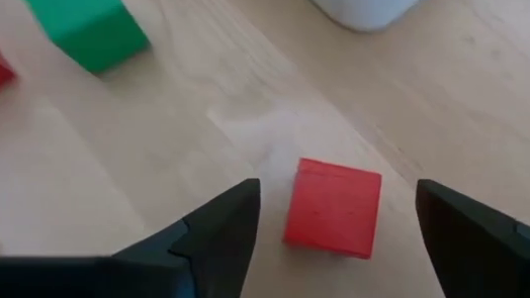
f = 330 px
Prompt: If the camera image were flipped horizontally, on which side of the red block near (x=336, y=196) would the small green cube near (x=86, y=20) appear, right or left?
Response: Right.

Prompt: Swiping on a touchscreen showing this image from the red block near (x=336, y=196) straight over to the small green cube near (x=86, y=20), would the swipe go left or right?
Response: Left.

